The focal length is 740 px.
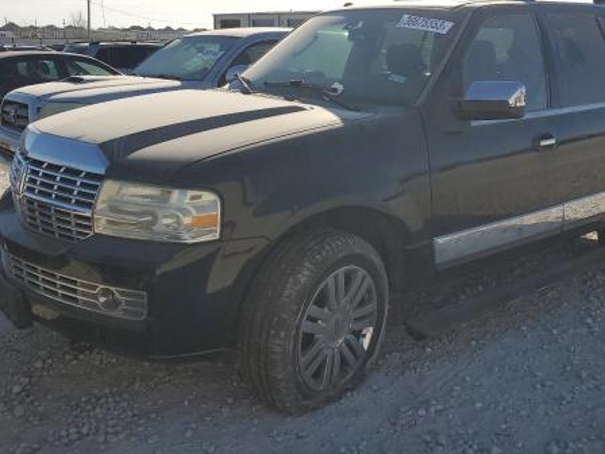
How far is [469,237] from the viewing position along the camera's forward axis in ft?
13.1

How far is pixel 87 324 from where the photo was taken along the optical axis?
10.6ft

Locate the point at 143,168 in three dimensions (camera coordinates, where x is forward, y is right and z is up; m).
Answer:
(3.08, -0.65, 0.24)

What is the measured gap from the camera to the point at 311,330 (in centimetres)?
341

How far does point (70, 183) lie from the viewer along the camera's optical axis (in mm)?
3290

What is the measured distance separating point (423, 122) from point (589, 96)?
1.67m

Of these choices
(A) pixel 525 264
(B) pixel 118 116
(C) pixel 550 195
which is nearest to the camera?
(B) pixel 118 116

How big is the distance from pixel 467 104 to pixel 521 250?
3.72 feet

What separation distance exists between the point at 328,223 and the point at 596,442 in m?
1.55

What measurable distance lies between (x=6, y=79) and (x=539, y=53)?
10.2 m

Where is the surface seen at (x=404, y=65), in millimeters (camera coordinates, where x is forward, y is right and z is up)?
(3987, 558, 884)

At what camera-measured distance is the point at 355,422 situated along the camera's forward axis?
3442mm

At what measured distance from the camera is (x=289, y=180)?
3188 mm

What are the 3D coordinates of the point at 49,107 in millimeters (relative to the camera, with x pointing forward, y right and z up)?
(7037, -2373, 1126)

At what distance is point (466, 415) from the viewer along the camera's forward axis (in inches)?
138

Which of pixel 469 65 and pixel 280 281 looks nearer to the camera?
pixel 280 281

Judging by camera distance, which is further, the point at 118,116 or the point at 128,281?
the point at 118,116

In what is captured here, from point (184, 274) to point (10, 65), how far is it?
10.8 meters

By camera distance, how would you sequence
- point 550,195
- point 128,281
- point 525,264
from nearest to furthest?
point 128,281
point 550,195
point 525,264

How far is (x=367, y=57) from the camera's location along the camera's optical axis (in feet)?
13.8

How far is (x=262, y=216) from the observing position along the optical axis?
3.12 m

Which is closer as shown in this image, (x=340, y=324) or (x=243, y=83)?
(x=340, y=324)

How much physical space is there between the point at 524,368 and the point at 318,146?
173 centimetres
